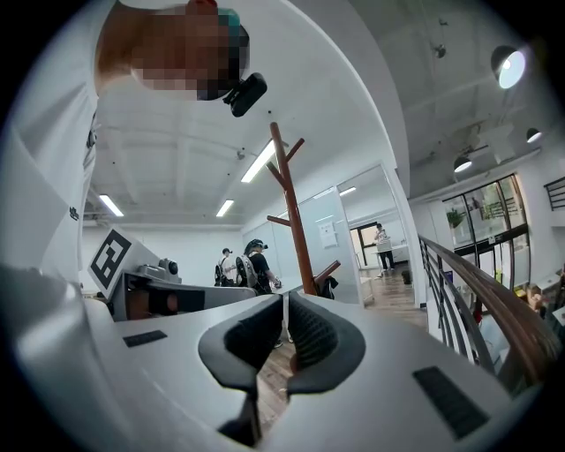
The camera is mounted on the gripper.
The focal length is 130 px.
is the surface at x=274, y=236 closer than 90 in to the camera no
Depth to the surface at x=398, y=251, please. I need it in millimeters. about 3623 mm
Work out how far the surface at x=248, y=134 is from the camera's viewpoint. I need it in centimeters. about 249.2 cm
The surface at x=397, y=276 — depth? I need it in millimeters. about 2962 mm
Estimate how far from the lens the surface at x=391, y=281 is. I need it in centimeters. about 285.2 cm
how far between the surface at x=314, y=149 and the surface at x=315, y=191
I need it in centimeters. about 101.9 cm
